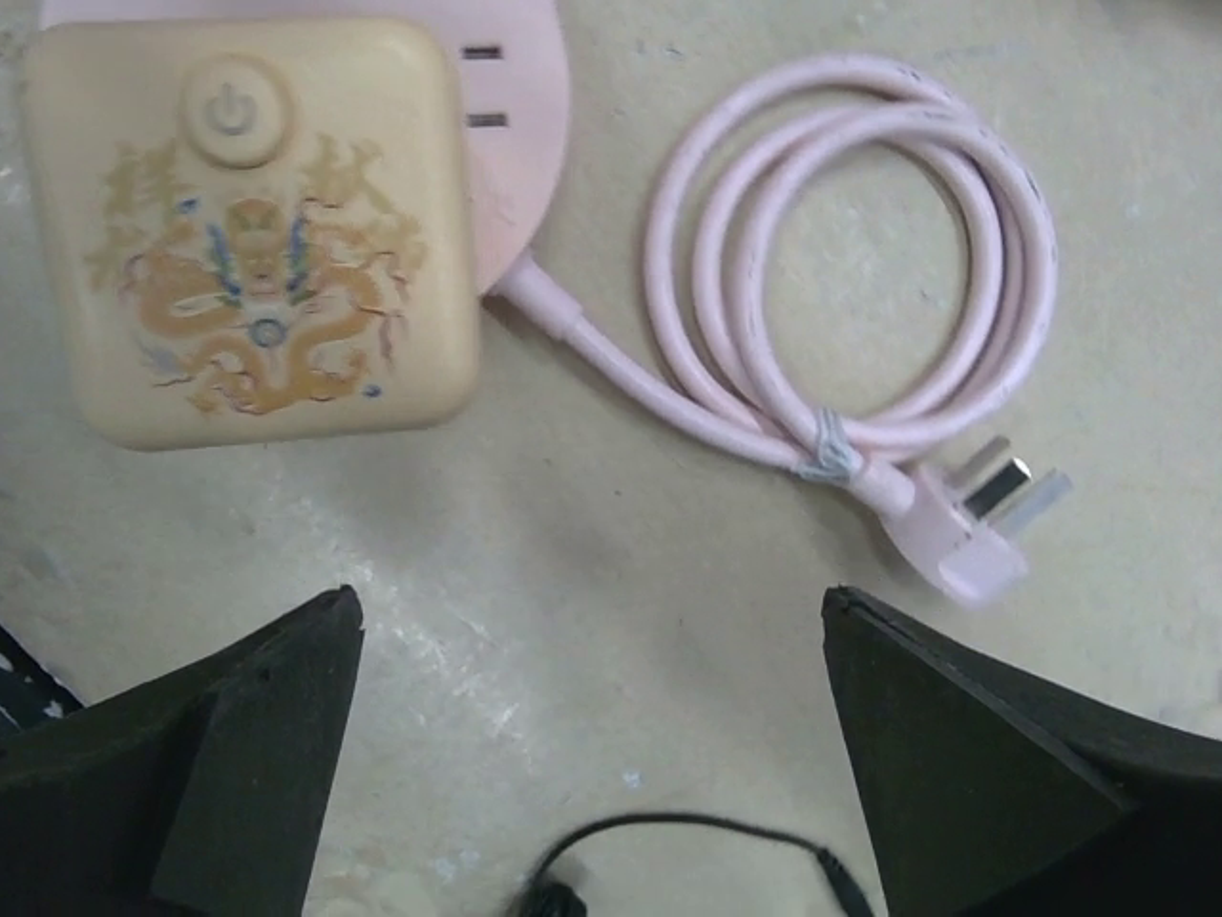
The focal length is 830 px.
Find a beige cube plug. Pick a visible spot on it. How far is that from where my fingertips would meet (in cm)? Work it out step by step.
Where the fingertips would meet: at (592, 617), depth ≈ 14.8 cm
Beige cube plug: at (247, 144), depth ≈ 10.6 cm
Forward = object depth − fingertip depth = 10.6 − 14.8 = -4.2 cm
Right of the fingertips ≈ -4.4 cm
Down from the fingertips ≈ -6.8 cm
Straight-line distance = √(forward² + right² + down²) = √((-4.2)² + (-4.4)² + (-6.8)²) = 9.1 cm
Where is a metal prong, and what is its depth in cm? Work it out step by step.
Location: (1012, 476)
Opposite edges: (968, 513), (1024, 467)
Apparent size = √((1024 − 968)² + (513 − 467)²) = 72 px
Real size ≈ 1.7 cm
Depth = focal length × real size ÷ apparent size = 830 × 1.7 ÷ 72 = 19.6 cm
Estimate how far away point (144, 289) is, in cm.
10.8
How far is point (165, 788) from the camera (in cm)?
8.2
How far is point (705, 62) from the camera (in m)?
0.196
